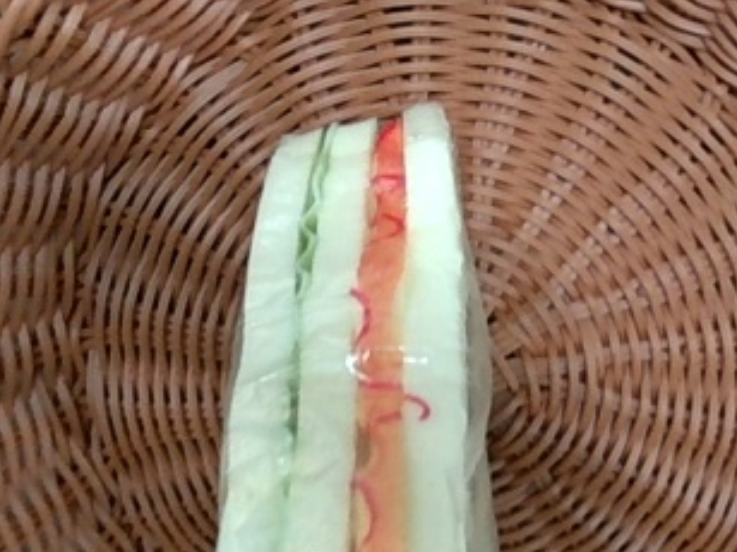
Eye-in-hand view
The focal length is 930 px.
- How far is pixel [675, 262] from where the picture was taken?
- 249 millimetres.
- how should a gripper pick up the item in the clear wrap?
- squeeze it lightly from both sides so the soft layers don't get crushed.
- Checking: how far is the sandwich located at [354, 490] from my camera right now?
- 176 millimetres.
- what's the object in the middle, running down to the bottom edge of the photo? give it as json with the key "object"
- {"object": "sandwich"}
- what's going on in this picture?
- a plastic-wrapped sandwich with green and orange-red fillings is sitting in a brown woven basket.
